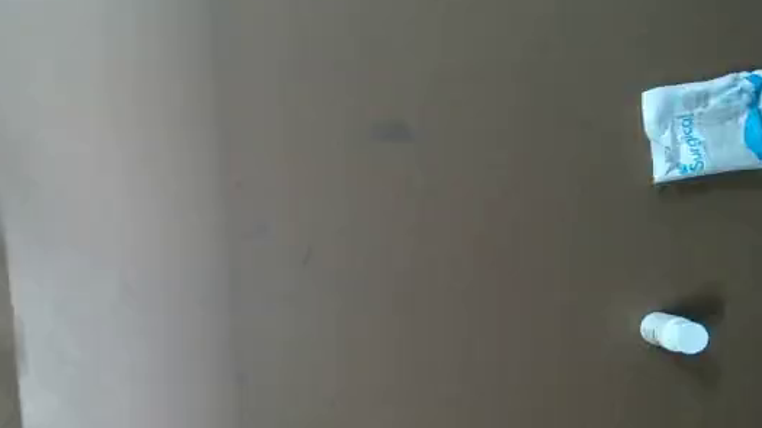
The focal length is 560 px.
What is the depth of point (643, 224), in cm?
55.7
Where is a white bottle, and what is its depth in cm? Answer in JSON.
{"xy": [674, 332], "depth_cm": 52.4}
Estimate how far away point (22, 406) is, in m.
0.607
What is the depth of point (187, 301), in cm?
58.5
